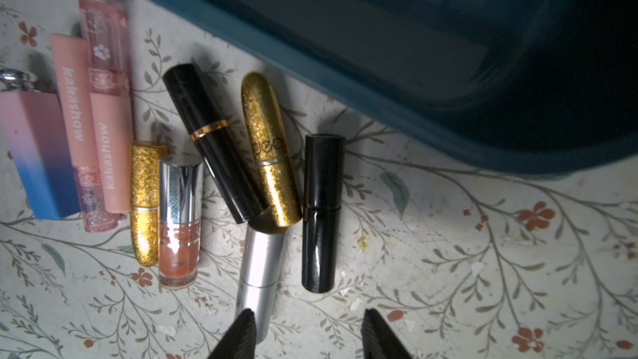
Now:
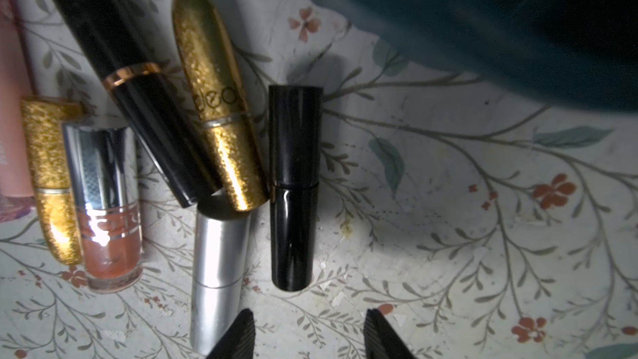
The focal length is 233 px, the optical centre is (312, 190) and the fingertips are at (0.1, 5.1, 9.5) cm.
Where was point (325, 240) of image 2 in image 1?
[345, 253]
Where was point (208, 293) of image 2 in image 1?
[252, 292]
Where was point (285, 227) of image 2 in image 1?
[314, 241]
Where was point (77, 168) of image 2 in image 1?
[165, 192]
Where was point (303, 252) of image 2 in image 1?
[327, 262]
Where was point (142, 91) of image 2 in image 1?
[217, 139]
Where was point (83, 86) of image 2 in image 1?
[168, 133]
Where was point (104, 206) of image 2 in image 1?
[180, 221]
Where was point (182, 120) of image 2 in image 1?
[240, 158]
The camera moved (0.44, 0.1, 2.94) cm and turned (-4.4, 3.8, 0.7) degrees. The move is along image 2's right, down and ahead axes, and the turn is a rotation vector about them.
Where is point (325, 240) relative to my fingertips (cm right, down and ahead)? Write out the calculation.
In image 1: (345, 253)
Lens distortion: small
With the camera's turn undone = (345, 253) rotated by (4.4, -3.8, -0.7) degrees = (330, 233)
Parallax in y = 233 - 240 = -7 px, too small to triangulate
Estimated depth ≈ 11.7 cm
Right of the camera ≈ 0.7 cm
Down from the camera ≈ 2.3 cm
From the fingertips = (right, down, depth) - fingertips = (0.7, 2.3, 11.7) - (0.1, 5.1, 9.5) = (0.6, -2.8, 2.2) cm
Would the fingertips close on that exact spot? no
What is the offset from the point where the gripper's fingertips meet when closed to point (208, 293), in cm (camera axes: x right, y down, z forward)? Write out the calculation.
In image 1: (252, 292)
Lens distortion: small
With the camera's turn undone = (252, 292) rotated by (4.4, -3.8, -0.7) degrees = (238, 274)
Parallax in x = 238 - 208 = 30 px
Pixels from centre = 238 - 312 = -74 px
Depth = (focal length · move right - pixels from centre · move ahead) / parallax = (233 · 0.44 - (-74) · 2.94) / 30 = (102.52 - (-217.56)) / 30 = 320.08 / 30 = 10.7 cm
Right of the camera ≈ -4.8 cm
Down from the camera ≈ 4.4 cm
From the fingertips = (right, down, depth) - fingertips = (-4.8, 4.4, 10.7) - (0.1, 5.1, 9.5) = (-4.9, -0.7, 1.2) cm
Would the fingertips close on that exact spot? maybe
